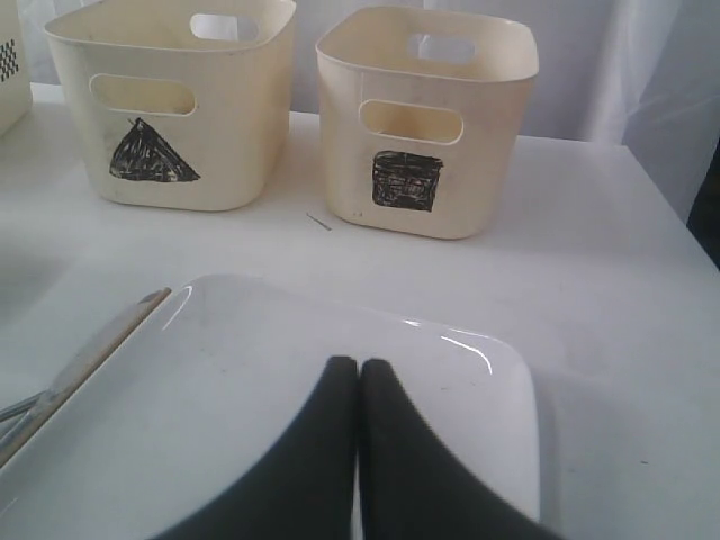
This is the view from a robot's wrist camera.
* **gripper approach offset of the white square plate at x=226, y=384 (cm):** 21.0
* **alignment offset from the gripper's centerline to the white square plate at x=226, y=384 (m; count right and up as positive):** [-0.084, -0.139]
